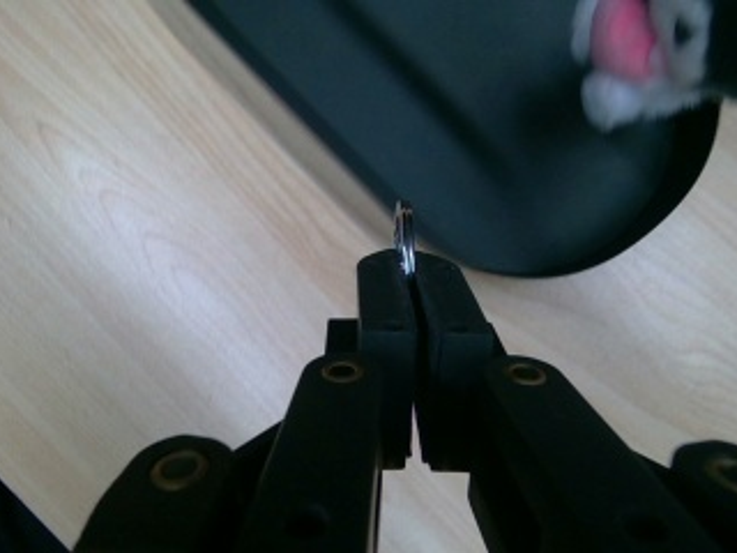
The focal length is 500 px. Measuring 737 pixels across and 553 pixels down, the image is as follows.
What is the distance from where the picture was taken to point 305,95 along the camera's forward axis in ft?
0.783

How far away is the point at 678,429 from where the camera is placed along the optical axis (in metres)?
0.241

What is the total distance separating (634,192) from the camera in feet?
0.779

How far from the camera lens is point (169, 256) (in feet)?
0.794

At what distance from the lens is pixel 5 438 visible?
24.6 cm

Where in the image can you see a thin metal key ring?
(404, 236)

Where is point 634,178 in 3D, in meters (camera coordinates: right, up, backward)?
(0.126, 0.046, -0.237)

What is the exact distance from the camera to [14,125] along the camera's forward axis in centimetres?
24.2

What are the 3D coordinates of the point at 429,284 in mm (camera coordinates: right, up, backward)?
(12, -2, -95)

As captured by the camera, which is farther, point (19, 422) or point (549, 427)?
point (19, 422)

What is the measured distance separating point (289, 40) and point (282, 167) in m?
0.060

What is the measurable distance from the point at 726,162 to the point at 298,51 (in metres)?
0.211

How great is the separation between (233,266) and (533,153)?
153mm

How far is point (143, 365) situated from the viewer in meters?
0.243

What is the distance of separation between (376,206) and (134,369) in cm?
14.3

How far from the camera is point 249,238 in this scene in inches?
9.49
